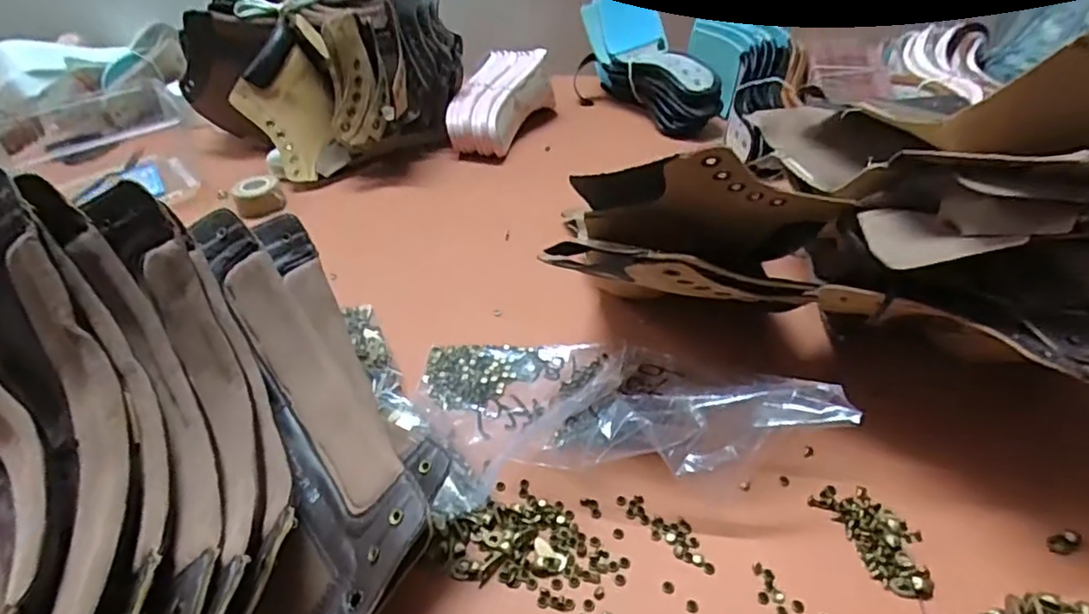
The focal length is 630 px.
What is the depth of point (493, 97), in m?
0.714
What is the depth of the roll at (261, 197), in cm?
66.3
